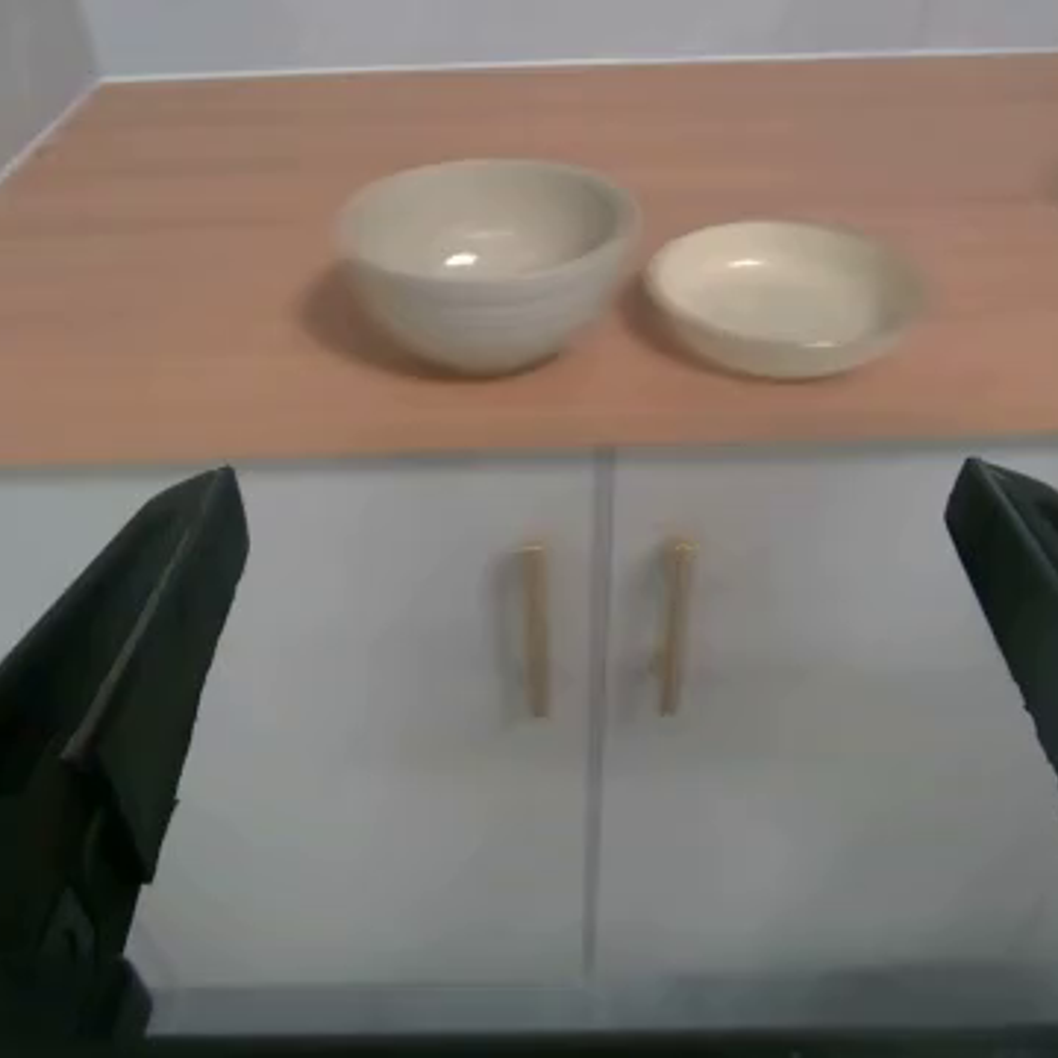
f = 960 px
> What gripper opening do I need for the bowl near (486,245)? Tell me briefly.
About 119 mm across.
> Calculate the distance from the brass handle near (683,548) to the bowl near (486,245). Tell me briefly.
That's roughly 192 mm.
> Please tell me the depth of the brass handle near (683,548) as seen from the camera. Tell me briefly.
I'd estimate 501 mm.
